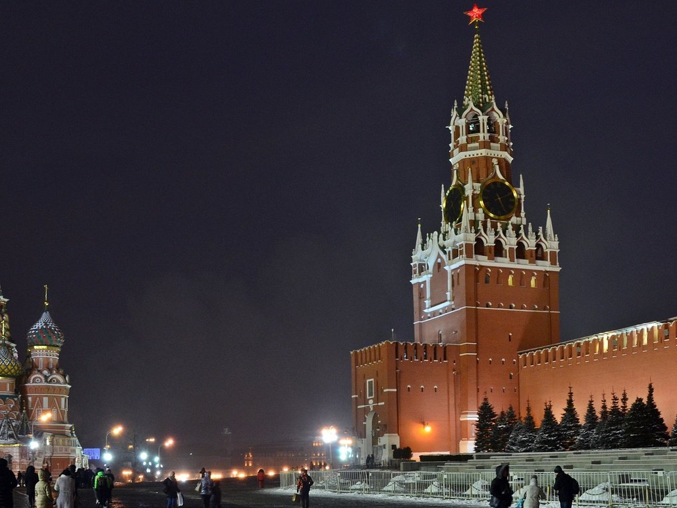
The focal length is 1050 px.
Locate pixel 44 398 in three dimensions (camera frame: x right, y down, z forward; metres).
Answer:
(-19.06, 9.35, 68.58)

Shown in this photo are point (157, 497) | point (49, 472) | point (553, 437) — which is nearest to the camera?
point (49, 472)

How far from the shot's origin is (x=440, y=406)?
52407mm

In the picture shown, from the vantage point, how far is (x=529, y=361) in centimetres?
5165

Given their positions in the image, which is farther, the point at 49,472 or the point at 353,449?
the point at 353,449

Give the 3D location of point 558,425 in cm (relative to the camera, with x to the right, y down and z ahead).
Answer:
(859, 672, 4087)

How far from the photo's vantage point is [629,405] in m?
41.4

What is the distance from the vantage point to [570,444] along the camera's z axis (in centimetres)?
4037

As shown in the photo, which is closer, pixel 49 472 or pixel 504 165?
pixel 49 472

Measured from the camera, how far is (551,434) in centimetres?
4054

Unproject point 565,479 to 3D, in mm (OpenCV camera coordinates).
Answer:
(3333, 3307, 15363)

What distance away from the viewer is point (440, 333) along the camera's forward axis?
182 feet

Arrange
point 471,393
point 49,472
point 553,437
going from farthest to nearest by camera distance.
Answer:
point 471,393 > point 553,437 > point 49,472

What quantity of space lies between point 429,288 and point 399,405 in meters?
8.59

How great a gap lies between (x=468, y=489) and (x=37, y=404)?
160ft

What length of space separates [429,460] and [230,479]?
14.1 m

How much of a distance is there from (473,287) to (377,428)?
28.3 feet

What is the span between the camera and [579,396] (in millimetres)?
45606

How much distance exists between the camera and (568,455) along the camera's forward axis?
34.5 meters

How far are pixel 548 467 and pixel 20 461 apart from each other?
143 ft

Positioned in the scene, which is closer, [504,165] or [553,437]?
[553,437]

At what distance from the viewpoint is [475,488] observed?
967 inches

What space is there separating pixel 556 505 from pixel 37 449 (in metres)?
50.5
